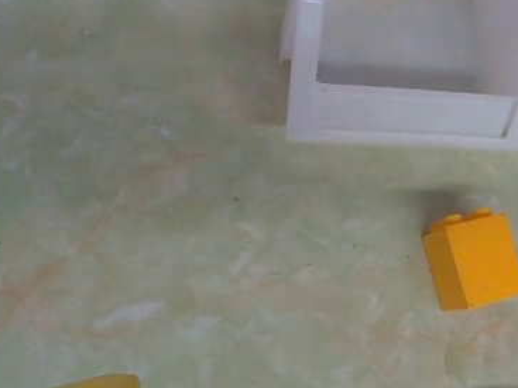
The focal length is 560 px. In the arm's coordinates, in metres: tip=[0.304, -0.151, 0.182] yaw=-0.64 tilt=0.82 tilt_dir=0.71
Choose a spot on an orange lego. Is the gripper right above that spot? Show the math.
Orange lego: pixel (476, 260)
Where the gripper would land: (264, 361)
Gap right in the image ~ 0.090 m
Gap up in the image ~ 0.045 m
Image right, in the arm's axes = (cos(yaw), sin(yaw)) = (cos(-0.64), sin(-0.64)) = (0.802, -0.597)
Image up, in the arm's axes = (-sin(yaw), cos(yaw)) = (0.597, 0.802)
Move = gap right * image right + gap up * image up = 0.090 * (0.802, -0.597) + 0.045 * (0.597, 0.802) = (0.099, -0.018) m
Target = tip + move = (0.304, -0.151) + (0.099, -0.018) = (0.403, -0.169) m
Length of the move = sqrt(0.099**2 + (-0.018)**2) = 0.101 m
Lined up (within 0.02 m)? 0.101 >= 0.02, so no
